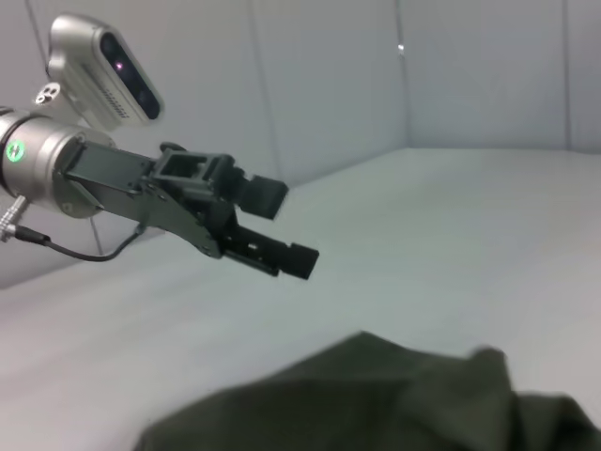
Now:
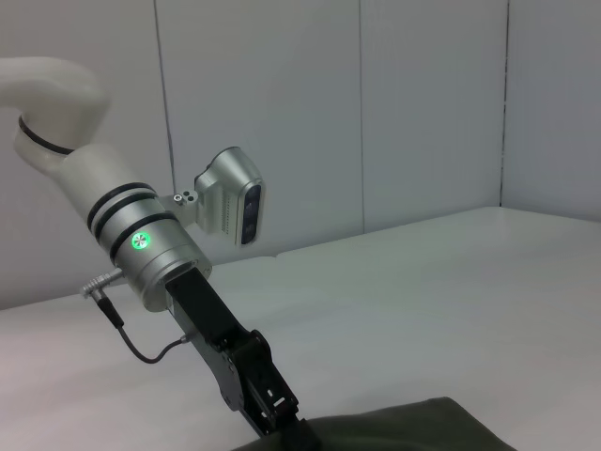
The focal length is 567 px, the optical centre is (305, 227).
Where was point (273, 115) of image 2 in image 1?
[172, 81]
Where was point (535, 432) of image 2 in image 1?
[448, 348]
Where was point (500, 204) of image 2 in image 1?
[411, 146]
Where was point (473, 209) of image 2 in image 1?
[388, 154]
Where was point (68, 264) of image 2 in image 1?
out of view
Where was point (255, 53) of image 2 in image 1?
[142, 18]
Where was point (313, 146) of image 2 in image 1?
[218, 109]
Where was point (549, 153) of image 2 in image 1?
[451, 89]
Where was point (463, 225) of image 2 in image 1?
[378, 170]
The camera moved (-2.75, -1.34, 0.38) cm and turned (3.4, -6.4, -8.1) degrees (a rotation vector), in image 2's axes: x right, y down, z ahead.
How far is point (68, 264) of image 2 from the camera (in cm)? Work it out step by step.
Match in image 1: out of view, so can't triangulate
Depth ≈ 88.3 cm
